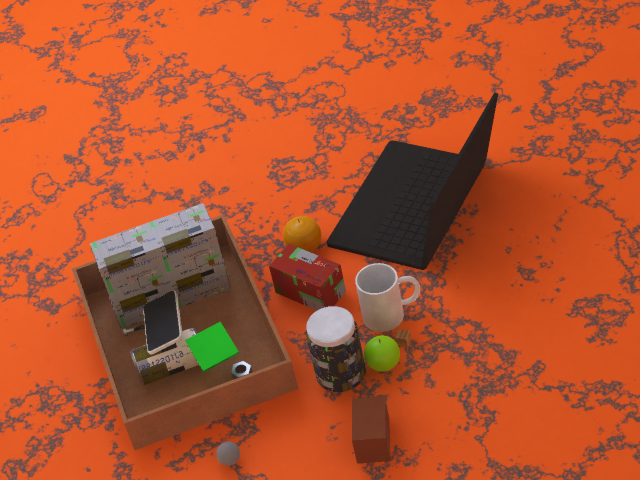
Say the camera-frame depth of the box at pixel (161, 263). 2.78 m.
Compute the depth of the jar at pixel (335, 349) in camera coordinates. 2.60 m.
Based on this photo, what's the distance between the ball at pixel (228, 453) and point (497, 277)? 0.60 m.
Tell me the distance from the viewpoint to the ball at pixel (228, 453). 2.59 m.
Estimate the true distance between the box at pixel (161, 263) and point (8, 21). 1.08 m.
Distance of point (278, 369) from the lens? 2.66 m.
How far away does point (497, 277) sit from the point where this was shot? 2.82 m.
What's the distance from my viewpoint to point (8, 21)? 3.60 m.
